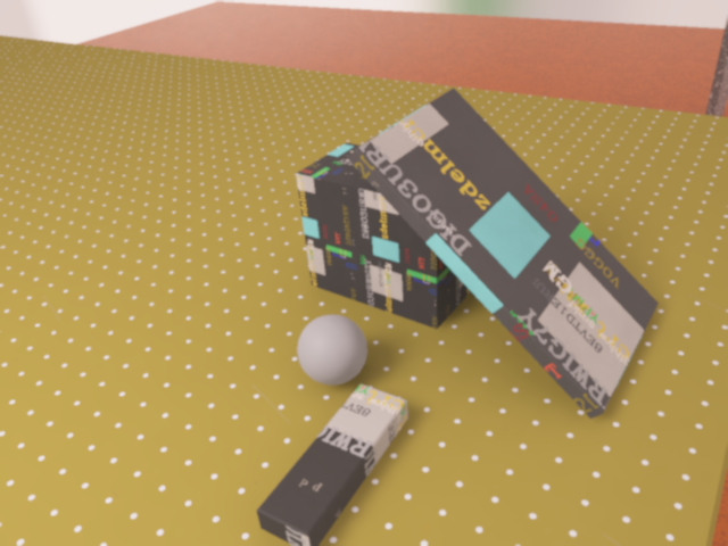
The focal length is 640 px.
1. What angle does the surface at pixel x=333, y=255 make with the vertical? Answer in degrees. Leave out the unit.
0
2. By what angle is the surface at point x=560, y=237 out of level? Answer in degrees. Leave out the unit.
40
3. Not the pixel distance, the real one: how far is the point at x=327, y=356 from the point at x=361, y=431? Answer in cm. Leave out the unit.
4
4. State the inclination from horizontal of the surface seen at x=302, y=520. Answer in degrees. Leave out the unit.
0
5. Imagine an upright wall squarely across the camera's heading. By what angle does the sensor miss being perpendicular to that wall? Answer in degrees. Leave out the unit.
57
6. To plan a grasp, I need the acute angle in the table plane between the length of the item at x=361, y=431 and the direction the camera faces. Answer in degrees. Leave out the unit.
33
